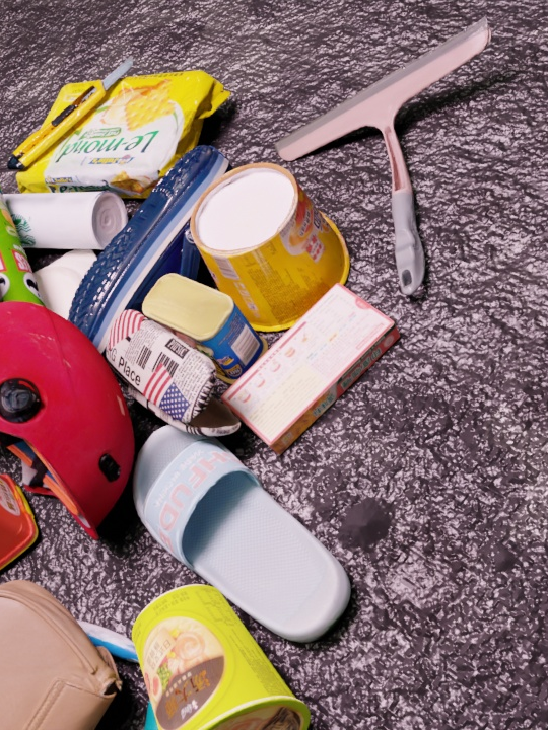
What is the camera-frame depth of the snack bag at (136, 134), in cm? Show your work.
Edge pixels: (18, 187), (229, 91)
Actual size parallel to the image plane ≈ 27.4 cm
Size in the image = √((229 - 18)² + (187 - 91)²) = 232 px
Focal length ≈ 930 px
Depth = focal length × actual size / size in the image = 930 × 27.4 / 232 = 109.8 cm
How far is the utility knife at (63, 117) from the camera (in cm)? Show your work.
Edge pixels: (9, 169), (134, 61)
Actual size parallel to the image plane ≈ 19.6 cm
Size in the image = √((134 - 9)² + (169 - 61)²) = 165 px
Depth = focal length × actual size / size in the image = 930 × 19.6 / 165 = 110.5 cm
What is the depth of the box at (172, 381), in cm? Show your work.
Edge pixels: (107, 332), (240, 427)
Actual size parallel to the image plane ≈ 15.0 cm
Size in the image = √((240 - 107)² + (427 - 332)²) = 163 px
Depth = focal length × actual size / size in the image = 930 × 15.0 / 163 = 85.6 cm
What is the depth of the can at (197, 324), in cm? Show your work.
Edge pixels: (156, 281), (254, 362)
Actual size parallel to the image plane ≈ 12.2 cm
Size in the image = √((254 - 156)² + (362 - 281)²) = 127 px
Depth = focal length × actual size / size in the image = 930 × 12.2 / 127 = 89.3 cm
